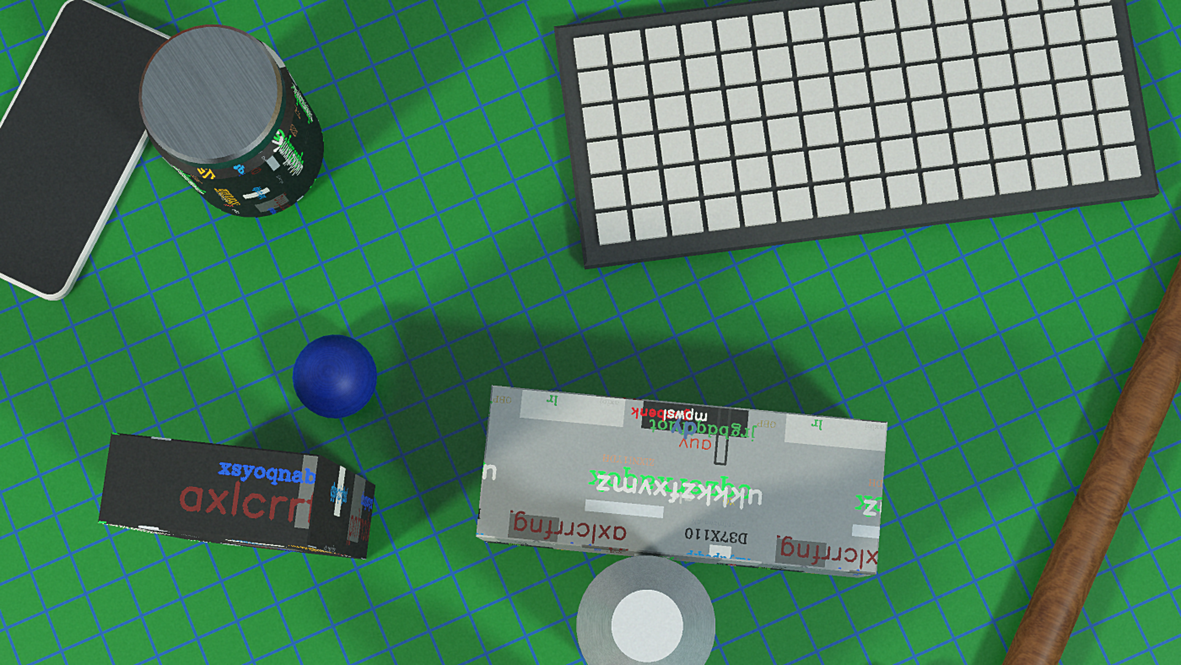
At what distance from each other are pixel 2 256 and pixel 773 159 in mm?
407

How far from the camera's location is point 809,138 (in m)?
0.991

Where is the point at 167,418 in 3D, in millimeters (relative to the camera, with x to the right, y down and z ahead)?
(-221, 45, 992)

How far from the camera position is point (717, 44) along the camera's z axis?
1003mm

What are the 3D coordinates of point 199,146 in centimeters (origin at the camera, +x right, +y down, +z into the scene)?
(-18.4, -8.8, 89.6)

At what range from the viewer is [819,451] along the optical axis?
0.909m

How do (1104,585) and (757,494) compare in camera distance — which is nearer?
(757,494)

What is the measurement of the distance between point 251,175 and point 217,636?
0.240 metres

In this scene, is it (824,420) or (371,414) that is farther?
(371,414)

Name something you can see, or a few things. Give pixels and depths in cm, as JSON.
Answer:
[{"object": "ball", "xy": [334, 376], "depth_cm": 95.1}, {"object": "keyboard", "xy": [844, 120], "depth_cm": 99.2}]

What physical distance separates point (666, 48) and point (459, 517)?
0.268 meters

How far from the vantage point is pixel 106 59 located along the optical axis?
1.014m

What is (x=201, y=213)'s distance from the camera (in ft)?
3.309

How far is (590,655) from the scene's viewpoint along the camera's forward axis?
84.4 cm

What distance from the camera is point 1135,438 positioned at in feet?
3.136

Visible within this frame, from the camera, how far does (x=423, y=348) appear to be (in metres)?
0.995

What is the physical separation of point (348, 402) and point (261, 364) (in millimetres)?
66
